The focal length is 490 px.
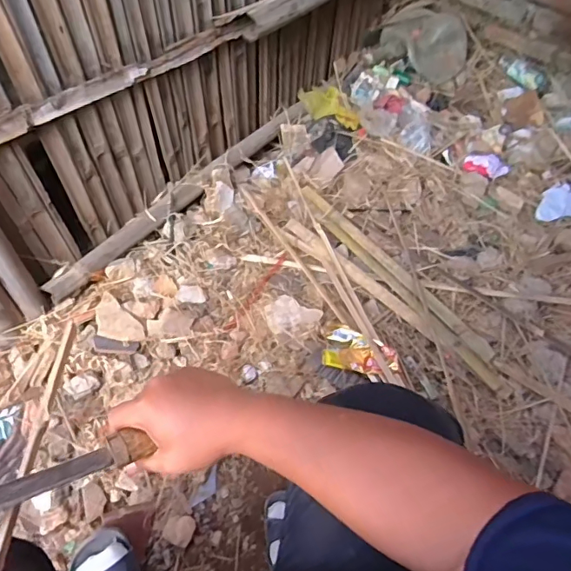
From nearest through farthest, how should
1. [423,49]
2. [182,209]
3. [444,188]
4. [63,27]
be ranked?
1. [63,27]
2. [182,209]
3. [444,188]
4. [423,49]

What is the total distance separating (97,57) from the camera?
2.746 feet

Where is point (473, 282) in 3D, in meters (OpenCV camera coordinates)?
(0.390, -0.006, 1.055)

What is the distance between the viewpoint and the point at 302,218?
44.52 inches

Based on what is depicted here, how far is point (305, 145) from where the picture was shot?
1311 millimetres

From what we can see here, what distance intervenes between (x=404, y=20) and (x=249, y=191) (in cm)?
79.1

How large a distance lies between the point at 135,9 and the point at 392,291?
70.6cm

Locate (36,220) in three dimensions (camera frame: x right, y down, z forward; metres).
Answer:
(-0.455, -0.118, 0.872)

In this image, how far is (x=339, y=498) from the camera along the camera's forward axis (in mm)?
389

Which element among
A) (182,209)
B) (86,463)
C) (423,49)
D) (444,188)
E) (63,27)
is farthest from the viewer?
(423,49)

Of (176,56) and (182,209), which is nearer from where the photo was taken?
(176,56)

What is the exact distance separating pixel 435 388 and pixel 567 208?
579mm

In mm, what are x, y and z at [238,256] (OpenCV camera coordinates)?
(-105, -62, 1081)

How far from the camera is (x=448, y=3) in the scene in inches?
60.71

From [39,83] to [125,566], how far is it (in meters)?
0.757

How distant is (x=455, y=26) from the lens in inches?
59.14

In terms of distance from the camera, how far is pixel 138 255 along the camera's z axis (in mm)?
1010

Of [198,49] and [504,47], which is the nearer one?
[198,49]

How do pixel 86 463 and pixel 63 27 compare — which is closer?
pixel 86 463

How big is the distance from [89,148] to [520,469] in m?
0.962

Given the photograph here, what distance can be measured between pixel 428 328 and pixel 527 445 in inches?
10.41

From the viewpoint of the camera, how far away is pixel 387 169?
1.249 m

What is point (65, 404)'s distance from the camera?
0.825 metres
